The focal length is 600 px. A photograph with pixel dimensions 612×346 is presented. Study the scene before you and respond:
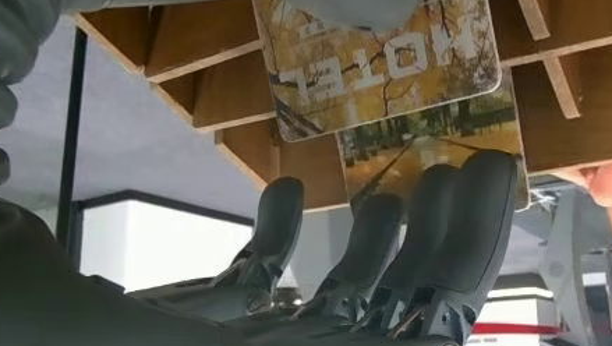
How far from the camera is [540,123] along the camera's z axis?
15.1cm

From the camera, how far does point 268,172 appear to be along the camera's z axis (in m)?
0.197

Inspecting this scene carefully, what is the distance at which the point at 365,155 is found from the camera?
172mm

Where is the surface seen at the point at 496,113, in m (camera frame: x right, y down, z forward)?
(0.050, -0.016, 0.152)

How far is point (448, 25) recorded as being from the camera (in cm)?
11.9

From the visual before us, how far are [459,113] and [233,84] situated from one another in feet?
0.202

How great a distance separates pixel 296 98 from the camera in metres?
0.138

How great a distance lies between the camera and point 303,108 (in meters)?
0.137

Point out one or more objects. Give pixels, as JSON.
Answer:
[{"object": "room key card", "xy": [396, 38]}]

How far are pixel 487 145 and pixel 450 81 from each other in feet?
0.133

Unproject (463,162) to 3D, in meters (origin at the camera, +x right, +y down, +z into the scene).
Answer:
(0.043, -0.003, 0.158)

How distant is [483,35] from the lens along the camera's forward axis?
0.116 metres

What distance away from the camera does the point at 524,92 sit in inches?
6.05

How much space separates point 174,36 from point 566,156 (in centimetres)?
10.6
